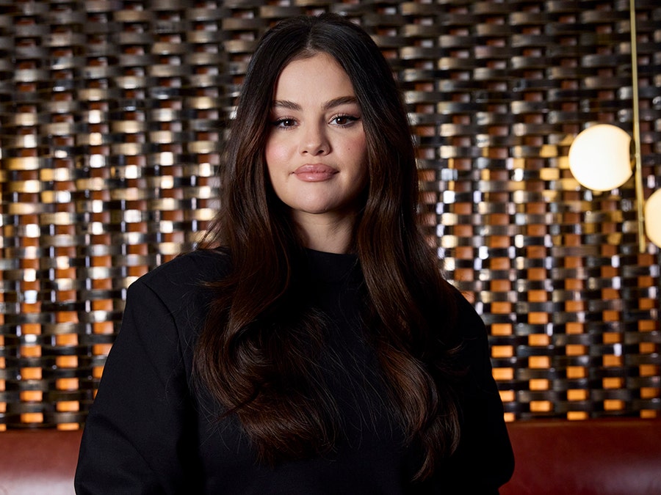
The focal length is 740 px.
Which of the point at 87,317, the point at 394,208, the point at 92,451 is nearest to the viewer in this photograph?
the point at 92,451

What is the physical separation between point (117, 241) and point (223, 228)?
4.34 ft

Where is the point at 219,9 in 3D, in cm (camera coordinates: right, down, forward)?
(-39, -84, 259)

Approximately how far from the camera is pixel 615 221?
2.61m

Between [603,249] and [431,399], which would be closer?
[431,399]

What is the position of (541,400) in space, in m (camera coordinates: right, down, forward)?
(0.73, 0.53, 2.61)

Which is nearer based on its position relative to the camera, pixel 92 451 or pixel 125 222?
pixel 92 451

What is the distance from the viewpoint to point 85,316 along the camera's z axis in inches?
100

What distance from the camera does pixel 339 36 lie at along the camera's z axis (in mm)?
1290

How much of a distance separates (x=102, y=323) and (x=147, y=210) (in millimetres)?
432

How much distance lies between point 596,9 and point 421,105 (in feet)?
2.26

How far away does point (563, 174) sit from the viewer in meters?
2.63

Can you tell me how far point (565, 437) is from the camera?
225 centimetres

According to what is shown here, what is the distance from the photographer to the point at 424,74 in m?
2.62

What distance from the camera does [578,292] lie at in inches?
103

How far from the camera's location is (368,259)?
1.37 m

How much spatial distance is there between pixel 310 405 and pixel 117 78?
1.76m

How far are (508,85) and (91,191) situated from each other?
1.51m

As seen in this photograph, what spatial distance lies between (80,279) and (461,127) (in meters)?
1.43

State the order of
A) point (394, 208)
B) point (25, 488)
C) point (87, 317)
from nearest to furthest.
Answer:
point (394, 208), point (25, 488), point (87, 317)

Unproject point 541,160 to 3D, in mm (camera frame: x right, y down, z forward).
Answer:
(737, -303, 2630)

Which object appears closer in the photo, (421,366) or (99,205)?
(421,366)

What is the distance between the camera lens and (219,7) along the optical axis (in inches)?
102
